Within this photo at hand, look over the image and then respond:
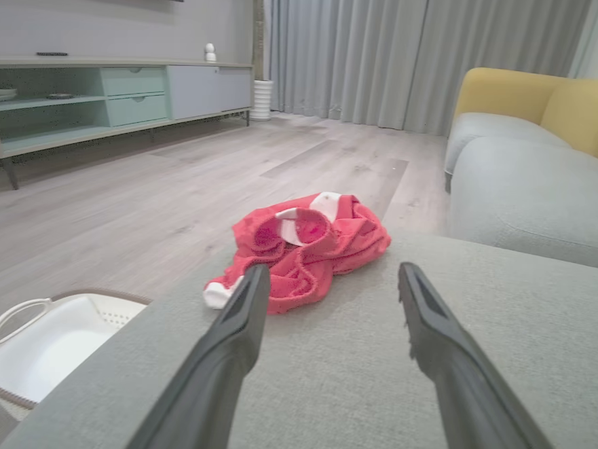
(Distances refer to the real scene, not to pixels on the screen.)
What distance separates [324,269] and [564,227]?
559mm

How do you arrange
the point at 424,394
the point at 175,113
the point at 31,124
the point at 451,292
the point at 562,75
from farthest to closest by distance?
1. the point at 562,75
2. the point at 175,113
3. the point at 31,124
4. the point at 451,292
5. the point at 424,394

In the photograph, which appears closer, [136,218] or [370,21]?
[136,218]

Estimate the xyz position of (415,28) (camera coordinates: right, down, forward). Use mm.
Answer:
(1150, -1936, 3252)

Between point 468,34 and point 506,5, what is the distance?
38.1cm

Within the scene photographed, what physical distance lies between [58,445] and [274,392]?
14.1cm

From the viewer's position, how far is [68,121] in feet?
6.166

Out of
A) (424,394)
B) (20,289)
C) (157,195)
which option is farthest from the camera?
(157,195)

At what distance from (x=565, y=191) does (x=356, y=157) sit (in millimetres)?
1686

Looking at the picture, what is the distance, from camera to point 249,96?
299.6 centimetres

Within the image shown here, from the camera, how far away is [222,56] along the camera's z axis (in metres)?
3.109

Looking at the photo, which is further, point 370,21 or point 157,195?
point 370,21

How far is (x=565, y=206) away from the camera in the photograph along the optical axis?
0.646 meters

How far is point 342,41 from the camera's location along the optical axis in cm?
356.6

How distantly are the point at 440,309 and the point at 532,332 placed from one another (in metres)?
0.273

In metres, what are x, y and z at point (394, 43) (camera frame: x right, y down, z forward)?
(0.968, -1.844, 3.379)

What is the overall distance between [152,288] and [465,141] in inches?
61.80

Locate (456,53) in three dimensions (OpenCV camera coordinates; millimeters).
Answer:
(1550, -1691, 3201)

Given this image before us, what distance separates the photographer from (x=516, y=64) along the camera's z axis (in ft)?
9.956

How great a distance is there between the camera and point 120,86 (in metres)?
1.854

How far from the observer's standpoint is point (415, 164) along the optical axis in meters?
2.300

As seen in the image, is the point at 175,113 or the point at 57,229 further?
the point at 175,113

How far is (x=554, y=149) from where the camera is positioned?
47.38 inches
